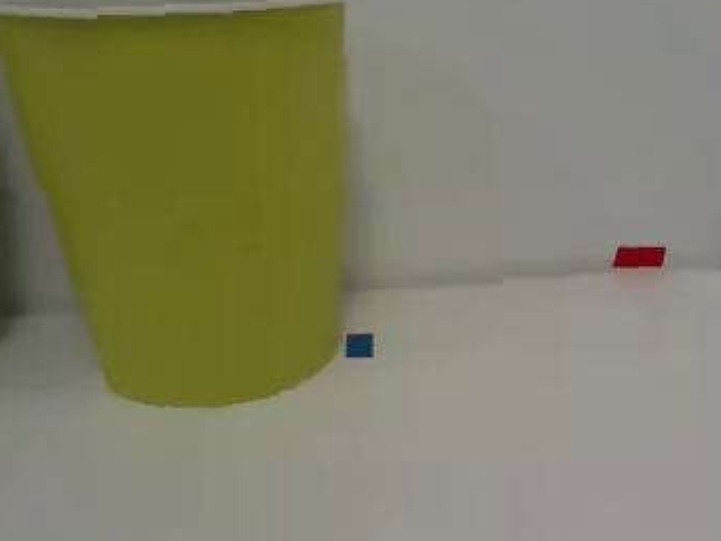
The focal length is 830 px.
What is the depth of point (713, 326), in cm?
61.1
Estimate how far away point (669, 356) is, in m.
0.57
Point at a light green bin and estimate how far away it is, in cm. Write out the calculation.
Pixel: (189, 206)
Edge pixels: (49, 207), (347, 198)
Size in pixels = sqrt((347 - 49)^2 + (207 - 198)^2) = 298 px
Real size ≈ 17.3 cm
Depth = focal length * real size / size in pixels = 830 * 17.3 / 298 = 48.2 cm
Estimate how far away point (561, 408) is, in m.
0.50
